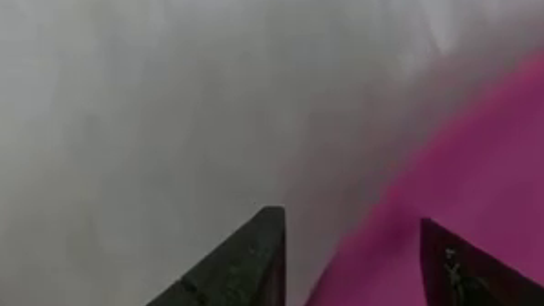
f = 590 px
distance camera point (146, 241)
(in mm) Somewhere near 131mm.
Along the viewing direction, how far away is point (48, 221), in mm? I'd say 132mm.
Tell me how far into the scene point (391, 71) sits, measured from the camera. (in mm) Looks like 119mm.
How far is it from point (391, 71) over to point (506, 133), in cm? I get 2.6cm.
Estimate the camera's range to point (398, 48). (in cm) About 11.8cm from the camera.
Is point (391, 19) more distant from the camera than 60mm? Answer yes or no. Yes.
